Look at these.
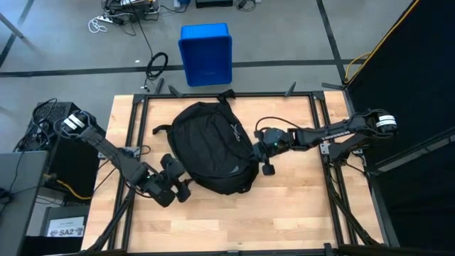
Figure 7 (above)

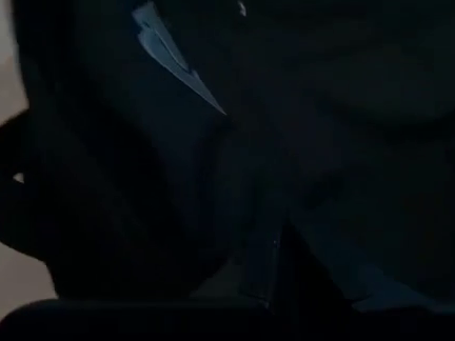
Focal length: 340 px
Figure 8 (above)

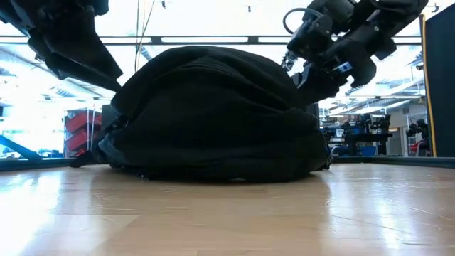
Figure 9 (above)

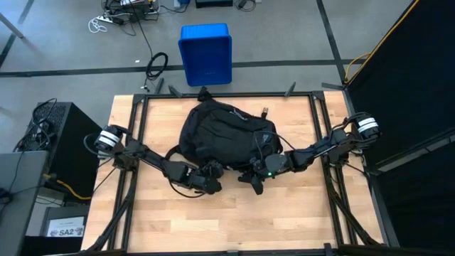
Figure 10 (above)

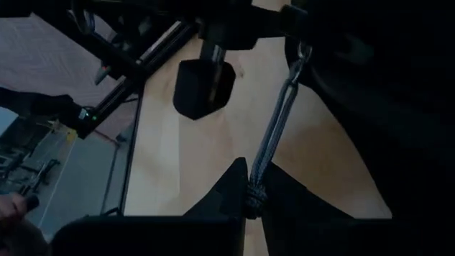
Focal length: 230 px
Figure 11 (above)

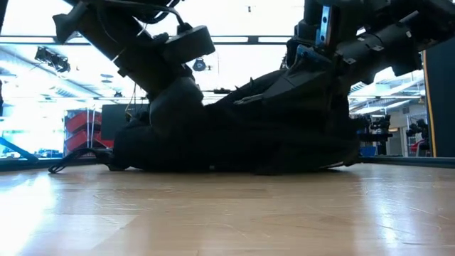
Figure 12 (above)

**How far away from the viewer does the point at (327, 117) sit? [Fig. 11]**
The camera is 205 millimeters from the point at (327, 117).

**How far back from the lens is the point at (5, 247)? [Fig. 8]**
Roughly 207 millimeters from the viewpoint.

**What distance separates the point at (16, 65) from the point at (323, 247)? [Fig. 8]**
Best guess: 299 millimeters.

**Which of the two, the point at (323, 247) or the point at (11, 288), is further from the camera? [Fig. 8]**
It would be the point at (11, 288).

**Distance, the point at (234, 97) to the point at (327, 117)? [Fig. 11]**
My estimate is 132 millimeters.

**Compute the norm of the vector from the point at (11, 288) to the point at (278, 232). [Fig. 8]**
That's roughly 176 millimeters.

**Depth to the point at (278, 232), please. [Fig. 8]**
Depth: 89 millimeters.

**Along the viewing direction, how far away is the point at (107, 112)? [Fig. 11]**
Roughly 655 millimeters.

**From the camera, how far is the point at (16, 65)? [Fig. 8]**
Somewhere near 285 millimeters.

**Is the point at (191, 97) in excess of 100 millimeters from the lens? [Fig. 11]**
yep

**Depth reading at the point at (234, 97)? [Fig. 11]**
It's about 306 millimeters away.

